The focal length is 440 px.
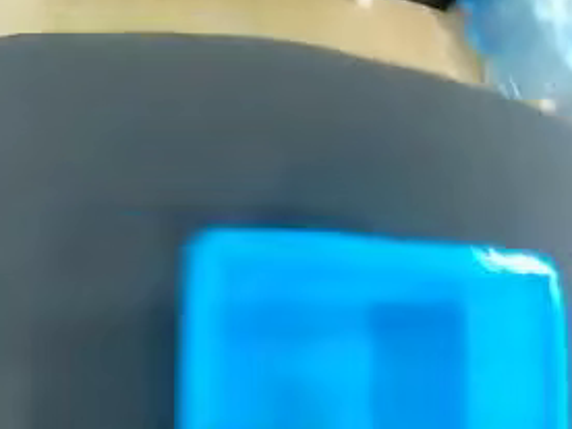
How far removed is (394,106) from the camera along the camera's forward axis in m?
0.284

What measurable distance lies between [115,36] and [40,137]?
0.087 m

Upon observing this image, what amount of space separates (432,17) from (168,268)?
5.094ft

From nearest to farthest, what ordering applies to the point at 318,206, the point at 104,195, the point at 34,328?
1. the point at 34,328
2. the point at 104,195
3. the point at 318,206

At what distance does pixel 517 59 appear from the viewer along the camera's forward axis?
48.14 inches

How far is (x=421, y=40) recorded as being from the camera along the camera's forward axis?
1372 mm

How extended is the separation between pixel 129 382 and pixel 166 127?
140mm

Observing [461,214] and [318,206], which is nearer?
[318,206]

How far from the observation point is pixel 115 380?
18.6cm

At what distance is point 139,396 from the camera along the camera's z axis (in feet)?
0.609

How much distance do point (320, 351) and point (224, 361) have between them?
0.046 metres

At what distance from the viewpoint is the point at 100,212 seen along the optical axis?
215 millimetres

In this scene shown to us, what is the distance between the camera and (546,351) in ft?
0.565

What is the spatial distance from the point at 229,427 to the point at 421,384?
0.103 metres

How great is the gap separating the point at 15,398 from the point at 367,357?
0.179 m

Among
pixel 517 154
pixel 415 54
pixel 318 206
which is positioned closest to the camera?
pixel 318 206

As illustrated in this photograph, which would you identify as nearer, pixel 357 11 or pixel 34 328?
pixel 34 328

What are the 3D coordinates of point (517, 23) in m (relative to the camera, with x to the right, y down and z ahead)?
(0.742, -0.650, 1.183)

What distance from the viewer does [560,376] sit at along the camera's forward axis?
0.162 meters

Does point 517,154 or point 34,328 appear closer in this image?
point 34,328

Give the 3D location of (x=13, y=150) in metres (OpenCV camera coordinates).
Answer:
(-0.154, -0.044, 0.217)

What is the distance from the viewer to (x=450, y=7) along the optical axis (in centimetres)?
143.5

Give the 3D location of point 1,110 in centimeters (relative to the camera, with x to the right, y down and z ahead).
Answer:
(-17.1, -7.3, 22.5)
